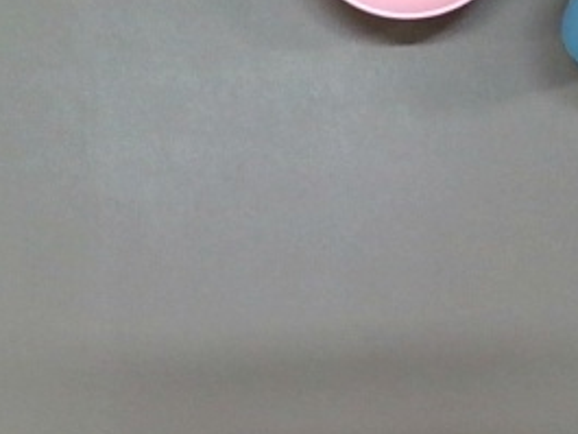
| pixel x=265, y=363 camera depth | 22 in. |
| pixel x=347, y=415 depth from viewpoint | 22 in. |
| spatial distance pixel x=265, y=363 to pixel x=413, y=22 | 9 in. |
